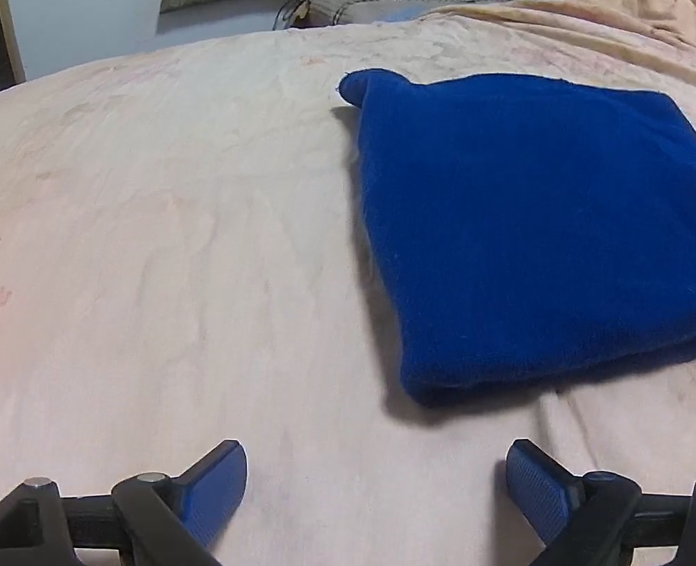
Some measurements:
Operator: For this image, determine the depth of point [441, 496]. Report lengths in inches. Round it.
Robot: 6
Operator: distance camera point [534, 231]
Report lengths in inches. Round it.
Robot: 8
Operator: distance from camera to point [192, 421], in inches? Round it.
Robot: 7
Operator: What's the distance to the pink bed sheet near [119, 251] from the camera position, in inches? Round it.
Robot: 10
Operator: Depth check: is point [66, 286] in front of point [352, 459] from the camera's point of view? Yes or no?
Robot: no
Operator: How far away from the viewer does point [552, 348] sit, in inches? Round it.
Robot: 6
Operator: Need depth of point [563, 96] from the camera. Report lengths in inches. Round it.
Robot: 12
